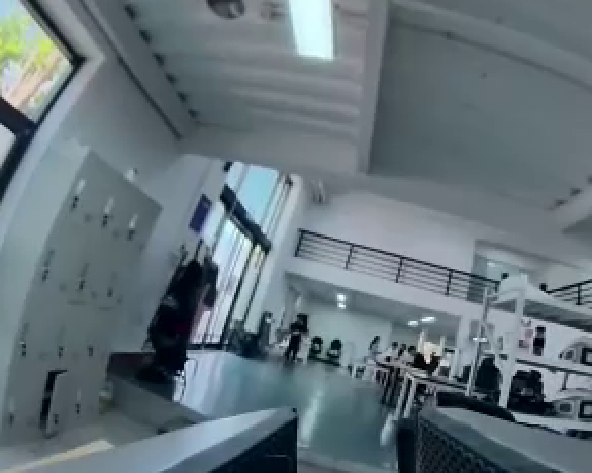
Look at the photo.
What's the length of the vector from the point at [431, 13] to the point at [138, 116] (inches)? 92.4 in.
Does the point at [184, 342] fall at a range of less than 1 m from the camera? No.
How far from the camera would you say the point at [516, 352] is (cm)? 162.4 cm.
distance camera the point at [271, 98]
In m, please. 2.391 m.
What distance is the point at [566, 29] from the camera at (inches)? 38.4 in.
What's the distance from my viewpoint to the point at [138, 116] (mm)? 2499 mm.
